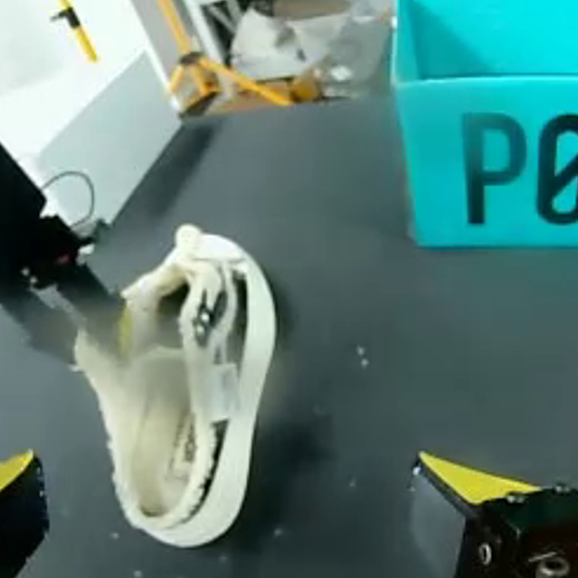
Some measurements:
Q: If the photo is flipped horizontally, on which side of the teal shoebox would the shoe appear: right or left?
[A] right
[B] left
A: A
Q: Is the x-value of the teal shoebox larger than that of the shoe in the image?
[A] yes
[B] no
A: A
